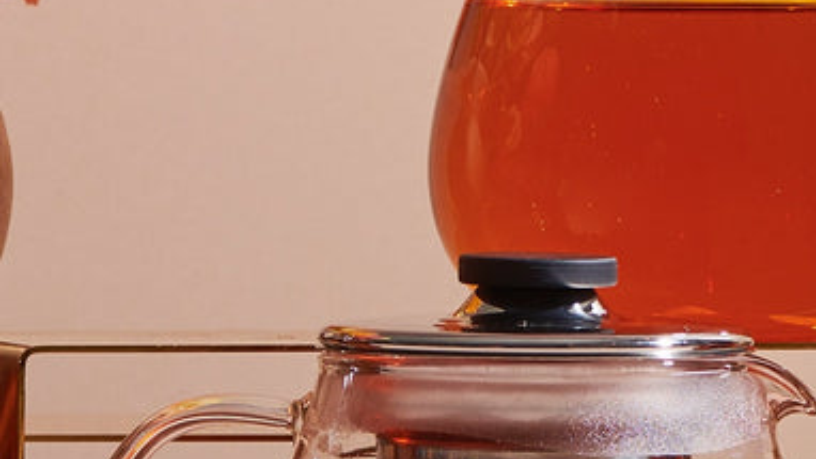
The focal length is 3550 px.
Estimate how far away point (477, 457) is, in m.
0.692
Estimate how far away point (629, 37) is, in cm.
74.1
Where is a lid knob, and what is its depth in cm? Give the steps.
Position in the image: (535, 291)
Endpoints: (462, 282), (614, 282)
Size in pixels = 614 - 462 = 152 px
Actual size ≈ 3.0 cm
Distance = focal length · actual size / size in pixels = 3550 · 3.0 / 152 = 70.1 cm
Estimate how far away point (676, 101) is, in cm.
73.5
